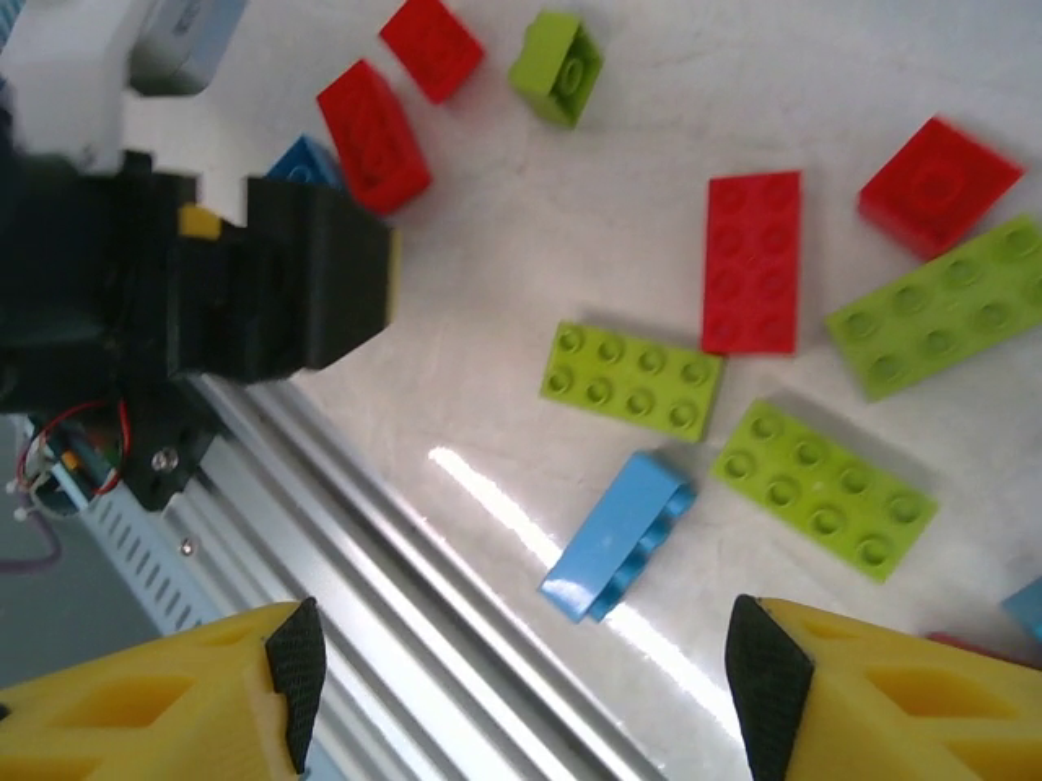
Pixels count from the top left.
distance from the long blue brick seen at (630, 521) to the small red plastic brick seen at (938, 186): 145 millimetres
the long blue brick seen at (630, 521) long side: 64 millimetres
